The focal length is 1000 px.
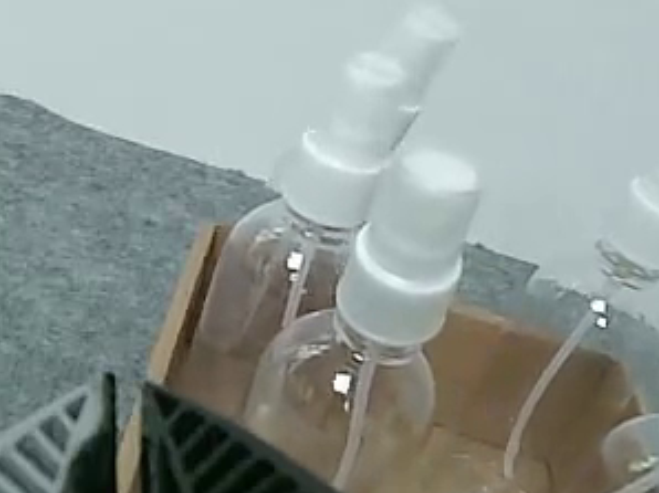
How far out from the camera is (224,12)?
1.510 ft

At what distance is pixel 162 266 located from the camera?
1.234ft

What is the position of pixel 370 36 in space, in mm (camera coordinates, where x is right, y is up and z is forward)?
(18, 96, 461)

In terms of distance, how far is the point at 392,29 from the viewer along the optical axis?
457mm

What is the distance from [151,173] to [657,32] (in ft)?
0.746

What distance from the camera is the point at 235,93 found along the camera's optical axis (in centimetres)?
48.0

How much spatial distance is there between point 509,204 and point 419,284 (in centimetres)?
28.6

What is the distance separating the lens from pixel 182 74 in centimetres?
47.7

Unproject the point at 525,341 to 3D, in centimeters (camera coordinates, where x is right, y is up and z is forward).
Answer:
(6.7, -3.3, 35.2)

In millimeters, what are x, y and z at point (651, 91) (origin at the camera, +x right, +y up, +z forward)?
(143, 69, 464)

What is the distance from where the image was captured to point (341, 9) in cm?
45.5

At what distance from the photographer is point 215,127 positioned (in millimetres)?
489

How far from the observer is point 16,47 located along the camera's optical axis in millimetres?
472

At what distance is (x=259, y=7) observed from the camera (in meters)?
0.458
